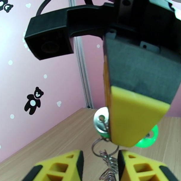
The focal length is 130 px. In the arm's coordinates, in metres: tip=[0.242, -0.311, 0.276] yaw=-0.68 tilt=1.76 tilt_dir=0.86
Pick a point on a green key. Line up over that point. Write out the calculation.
Green key: pixel (150, 140)
Spot straight below the gripper: (103, 154)
Error right in the picture ≈ 0.035 m
Error up in the picture ≈ -0.007 m, ignoring height (the point only appears above the landing spot because of the viewpoint)
Picture right, in the arm's axes = (cos(yaw), sin(yaw)) = (cos(-0.68), sin(-0.68)) = (0.778, -0.629)
Picture up, in the arm's axes = (-sin(yaw), cos(yaw)) = (0.629, 0.778)
Move = error right × picture right + error up × picture up = 0.035 × (0.778, -0.629) + (-0.007) × (0.629, 0.778) = (0.023, -0.027) m
Goal = tip + move = (0.242, -0.311) + (0.023, -0.027) = (0.265, -0.338) m
Length of the move = √(0.023² + (-0.027)²) = 0.035 m
Lined up already (within 0.02 m)? 0.035 ≥ 0.02, so no
